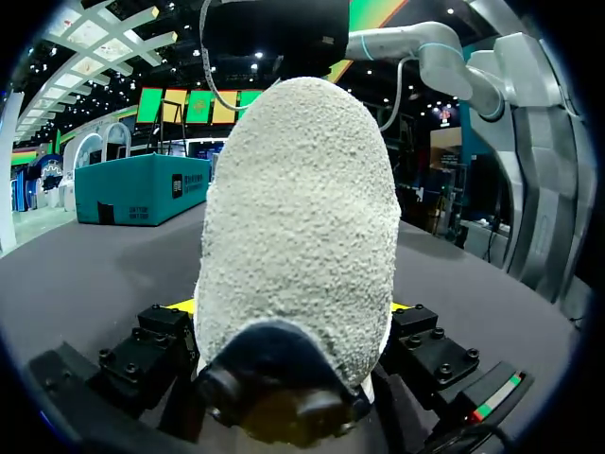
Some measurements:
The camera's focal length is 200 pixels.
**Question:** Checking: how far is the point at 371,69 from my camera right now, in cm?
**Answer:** roughly 394.3cm

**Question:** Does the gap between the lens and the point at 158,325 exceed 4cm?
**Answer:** yes

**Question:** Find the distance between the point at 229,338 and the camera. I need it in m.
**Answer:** roughly 0.048m

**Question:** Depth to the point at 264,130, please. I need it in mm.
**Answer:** roughly 56mm

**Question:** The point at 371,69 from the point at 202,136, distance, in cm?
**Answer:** roughly 499.5cm

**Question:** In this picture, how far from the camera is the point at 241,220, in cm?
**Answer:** roughly 5.3cm

